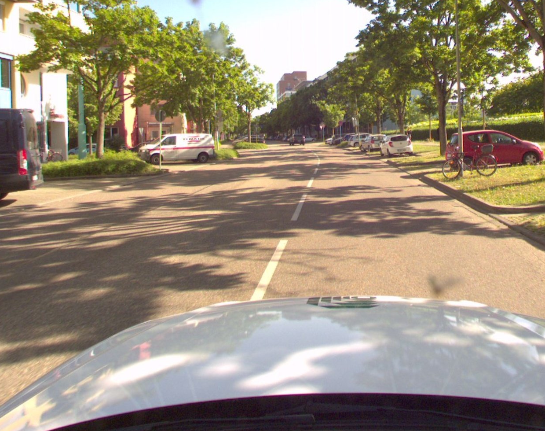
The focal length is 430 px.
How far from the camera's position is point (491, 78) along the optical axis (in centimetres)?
2746

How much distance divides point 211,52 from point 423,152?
1664cm

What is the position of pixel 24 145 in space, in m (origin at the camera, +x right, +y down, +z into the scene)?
(-6.15, -1.85, 11.76)

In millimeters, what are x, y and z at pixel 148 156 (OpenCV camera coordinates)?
(-7498, -3801, 27930)

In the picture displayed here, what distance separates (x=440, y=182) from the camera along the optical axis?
39.2 ft

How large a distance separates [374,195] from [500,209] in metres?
3.42

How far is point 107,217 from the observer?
32.0 ft

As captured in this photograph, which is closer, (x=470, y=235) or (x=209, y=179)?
(x=470, y=235)

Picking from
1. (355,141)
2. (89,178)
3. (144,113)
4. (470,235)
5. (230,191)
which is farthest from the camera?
(144,113)

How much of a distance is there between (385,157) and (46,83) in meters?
25.3

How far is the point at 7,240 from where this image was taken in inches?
318

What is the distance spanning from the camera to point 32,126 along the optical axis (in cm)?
1241

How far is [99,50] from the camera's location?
20095 millimetres

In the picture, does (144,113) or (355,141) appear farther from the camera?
(144,113)

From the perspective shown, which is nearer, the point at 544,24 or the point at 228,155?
the point at 544,24

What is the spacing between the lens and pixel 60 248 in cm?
710

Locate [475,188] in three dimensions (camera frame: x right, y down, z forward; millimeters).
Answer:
(5182, -628, 10270)

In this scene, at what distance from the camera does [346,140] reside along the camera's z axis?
5118 cm

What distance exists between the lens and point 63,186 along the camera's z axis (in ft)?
55.6

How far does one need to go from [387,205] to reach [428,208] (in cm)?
92

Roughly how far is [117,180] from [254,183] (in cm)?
688

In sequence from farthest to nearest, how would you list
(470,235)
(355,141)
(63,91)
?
(355,141)
(63,91)
(470,235)

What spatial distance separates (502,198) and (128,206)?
8.81 metres
